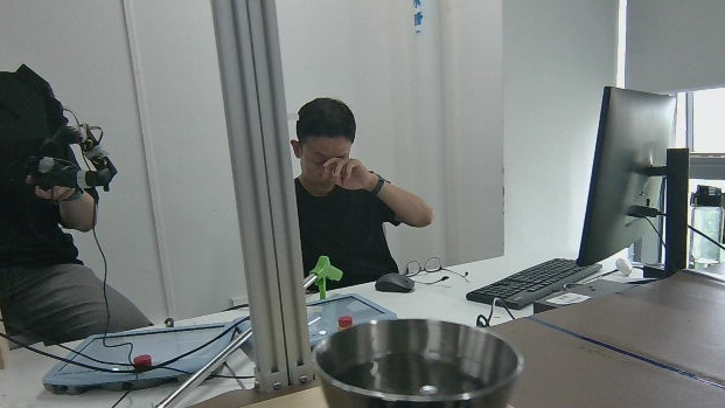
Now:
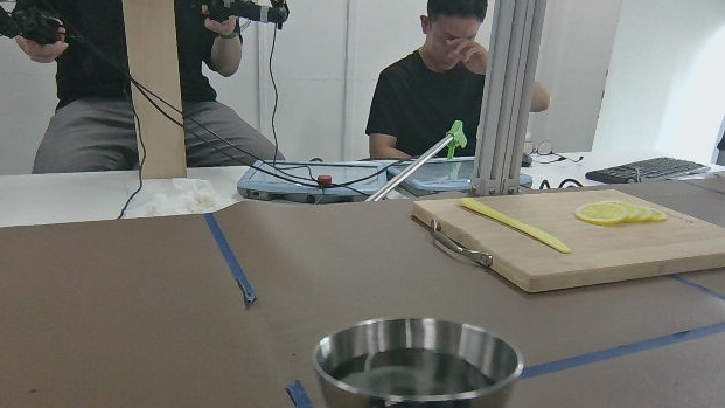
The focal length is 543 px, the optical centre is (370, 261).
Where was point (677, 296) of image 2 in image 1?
out of view
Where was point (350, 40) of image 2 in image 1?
hidden
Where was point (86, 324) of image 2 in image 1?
out of view
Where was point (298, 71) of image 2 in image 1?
[194, 205]
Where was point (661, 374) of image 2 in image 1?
out of view
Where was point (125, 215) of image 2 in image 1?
out of view
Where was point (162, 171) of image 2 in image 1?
out of view
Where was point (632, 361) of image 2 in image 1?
out of view
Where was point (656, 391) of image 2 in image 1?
out of view
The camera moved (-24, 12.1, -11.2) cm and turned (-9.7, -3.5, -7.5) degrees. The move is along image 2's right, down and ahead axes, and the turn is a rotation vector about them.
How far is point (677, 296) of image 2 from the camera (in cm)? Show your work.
Same point in image 1: out of view, so can't triangulate
Estimated depth ~ 49.0 cm
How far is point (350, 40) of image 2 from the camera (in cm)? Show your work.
Same point in image 1: hidden, so can't triangulate
Estimated depth ~ 254.3 cm
